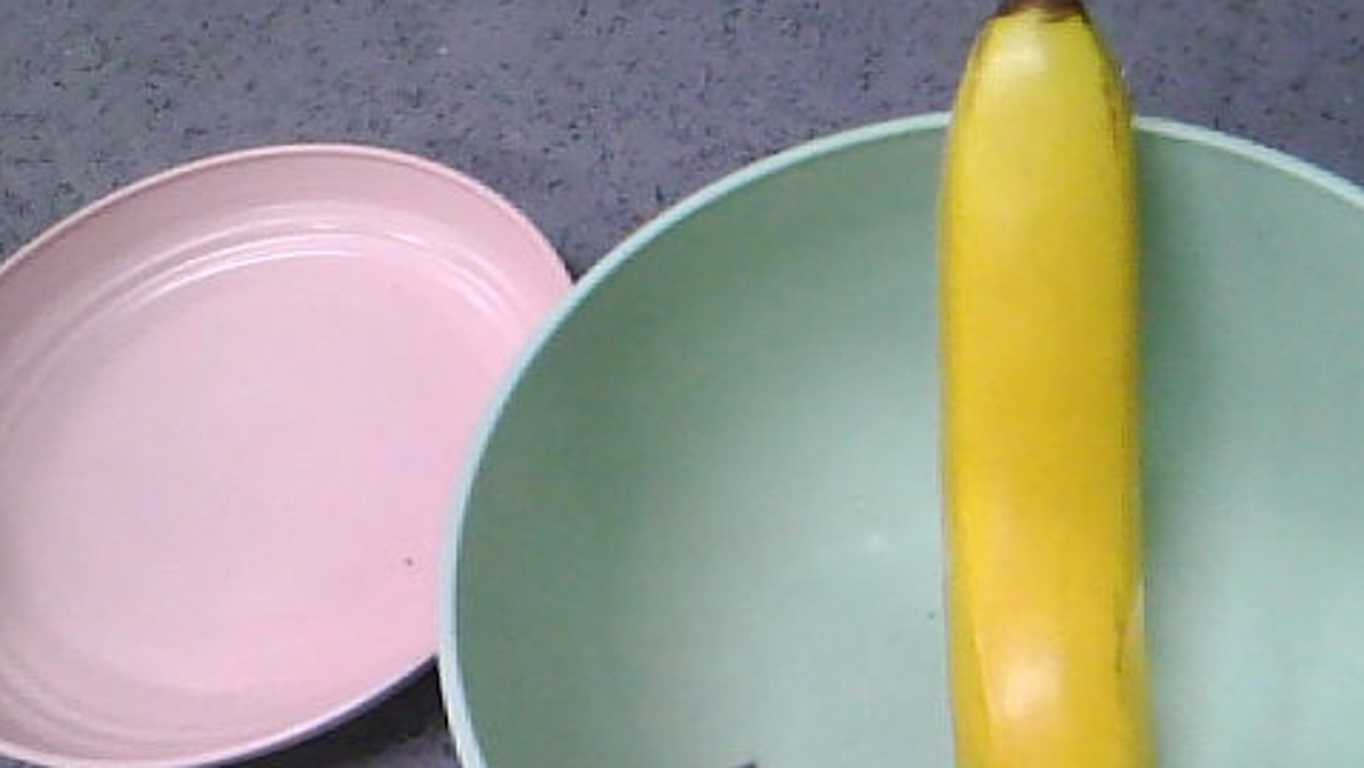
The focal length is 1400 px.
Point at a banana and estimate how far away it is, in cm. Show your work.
Position in the image: (1037, 192)
Edge pixels: (948, 539), (1140, 531)
Size in pixels = √((1140 - 948)² + (539 - 531)²) = 192 px
Physical size ≈ 3.7 cm
Depth = focal length · physical size / size in pixels = 1400 · 3.7 / 192 = 27.0 cm
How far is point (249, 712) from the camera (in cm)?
34.4
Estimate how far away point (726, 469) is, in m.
0.318
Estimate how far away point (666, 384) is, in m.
0.302
